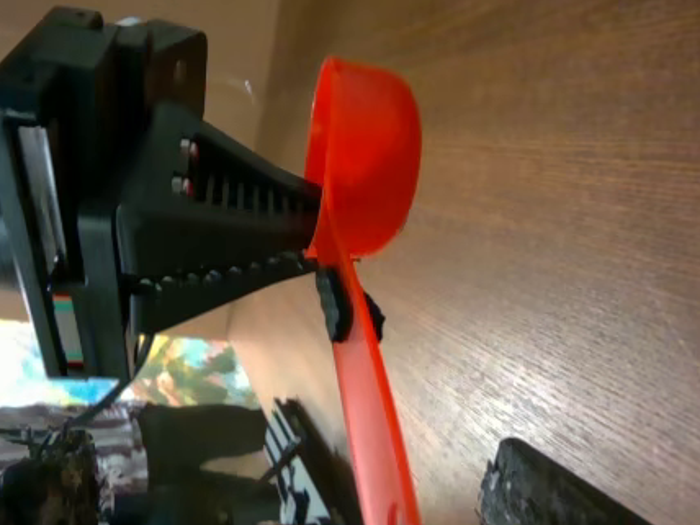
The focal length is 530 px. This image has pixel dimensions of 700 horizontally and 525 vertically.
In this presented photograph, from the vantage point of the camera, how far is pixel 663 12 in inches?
8.45

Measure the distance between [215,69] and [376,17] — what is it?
40.1 cm

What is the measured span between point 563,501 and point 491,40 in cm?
29.1

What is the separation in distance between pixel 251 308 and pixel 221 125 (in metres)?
0.285

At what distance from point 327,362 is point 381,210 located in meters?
0.352

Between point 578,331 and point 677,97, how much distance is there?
0.097m

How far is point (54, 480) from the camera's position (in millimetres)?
74

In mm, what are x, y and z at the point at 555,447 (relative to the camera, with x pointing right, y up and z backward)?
(88, -80, -238)

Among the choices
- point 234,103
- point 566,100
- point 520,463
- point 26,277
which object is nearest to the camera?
point 520,463

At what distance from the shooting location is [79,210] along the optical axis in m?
0.128

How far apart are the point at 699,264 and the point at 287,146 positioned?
54.0 centimetres

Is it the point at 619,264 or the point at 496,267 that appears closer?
the point at 619,264

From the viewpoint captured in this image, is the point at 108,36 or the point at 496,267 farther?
the point at 496,267

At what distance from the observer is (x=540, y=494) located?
7.9cm

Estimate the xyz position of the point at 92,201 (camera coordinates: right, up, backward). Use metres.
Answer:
(-0.066, 0.016, -0.130)

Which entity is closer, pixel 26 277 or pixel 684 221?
pixel 26 277

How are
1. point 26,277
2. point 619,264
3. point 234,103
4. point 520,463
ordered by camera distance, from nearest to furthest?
point 520,463, point 26,277, point 619,264, point 234,103

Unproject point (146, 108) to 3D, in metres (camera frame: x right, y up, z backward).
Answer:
(-0.064, 0.048, -0.161)

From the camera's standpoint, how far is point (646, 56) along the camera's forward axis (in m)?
0.219

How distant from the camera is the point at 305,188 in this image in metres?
0.169

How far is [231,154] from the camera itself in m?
0.165

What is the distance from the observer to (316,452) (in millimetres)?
484

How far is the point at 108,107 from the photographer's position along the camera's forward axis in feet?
0.463
